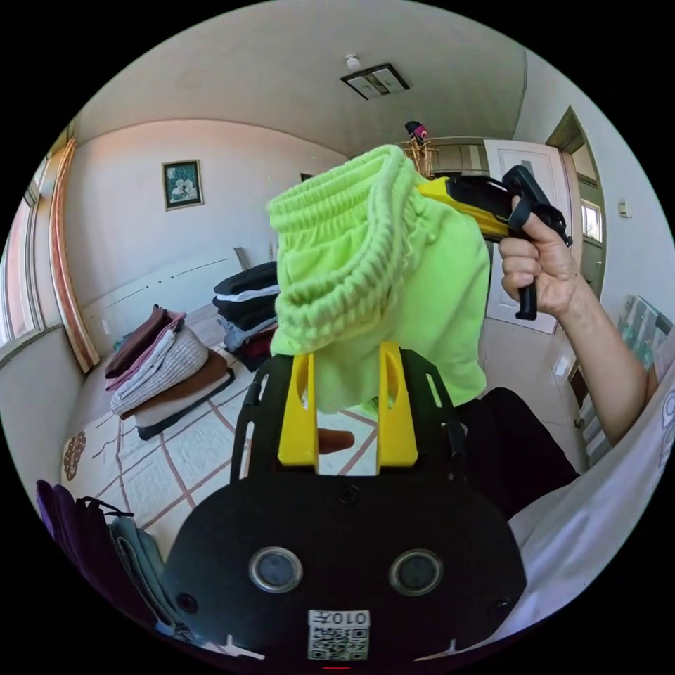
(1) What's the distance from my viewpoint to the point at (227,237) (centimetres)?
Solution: Its depth is about 232.0 cm.
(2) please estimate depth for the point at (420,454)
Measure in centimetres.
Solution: I'd estimate 6.2 cm.
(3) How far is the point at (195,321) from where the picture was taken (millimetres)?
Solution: Approximately 1620 mm.
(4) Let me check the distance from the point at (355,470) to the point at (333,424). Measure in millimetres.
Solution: About 137 mm apart.
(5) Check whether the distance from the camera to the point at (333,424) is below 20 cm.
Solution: no
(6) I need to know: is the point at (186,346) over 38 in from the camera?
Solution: no
